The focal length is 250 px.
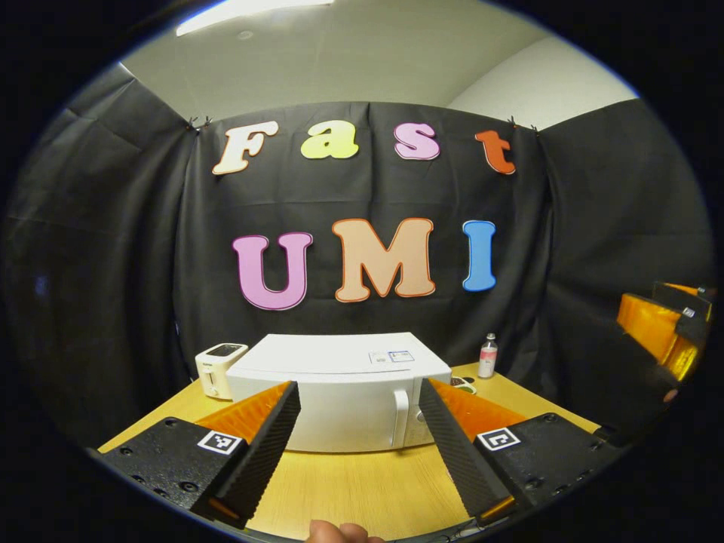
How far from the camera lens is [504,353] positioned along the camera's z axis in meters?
0.838

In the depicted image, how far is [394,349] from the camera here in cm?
48.2

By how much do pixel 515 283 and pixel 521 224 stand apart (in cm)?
29.3

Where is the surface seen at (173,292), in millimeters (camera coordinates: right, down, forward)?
(-718, 90, 708)

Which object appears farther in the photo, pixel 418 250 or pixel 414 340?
pixel 418 250

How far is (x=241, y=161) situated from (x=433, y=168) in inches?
30.61

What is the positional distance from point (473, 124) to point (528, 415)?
4.450 ft

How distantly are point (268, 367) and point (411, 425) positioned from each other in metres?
0.284

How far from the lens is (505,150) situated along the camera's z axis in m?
0.884

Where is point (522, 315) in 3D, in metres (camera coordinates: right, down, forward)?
(0.676, 0.207, 0.837)

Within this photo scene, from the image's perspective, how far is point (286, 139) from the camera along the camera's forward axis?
0.828 metres

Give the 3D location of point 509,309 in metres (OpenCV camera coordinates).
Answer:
(0.593, 0.171, 0.827)

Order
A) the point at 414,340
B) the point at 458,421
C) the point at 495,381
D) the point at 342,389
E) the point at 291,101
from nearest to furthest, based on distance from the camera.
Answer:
the point at 458,421
the point at 342,389
the point at 414,340
the point at 495,381
the point at 291,101

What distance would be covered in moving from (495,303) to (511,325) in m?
0.153

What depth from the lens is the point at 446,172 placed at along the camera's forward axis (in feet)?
2.764

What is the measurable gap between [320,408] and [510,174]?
3.932ft

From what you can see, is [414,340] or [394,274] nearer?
[414,340]

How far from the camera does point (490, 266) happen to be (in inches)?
32.88

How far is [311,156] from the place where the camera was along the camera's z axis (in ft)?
2.698

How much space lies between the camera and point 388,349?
48.2 cm

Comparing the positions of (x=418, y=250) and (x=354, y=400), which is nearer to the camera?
(x=354, y=400)

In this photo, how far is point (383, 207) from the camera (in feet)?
2.657

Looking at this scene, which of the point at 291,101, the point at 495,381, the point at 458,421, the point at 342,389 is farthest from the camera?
the point at 291,101
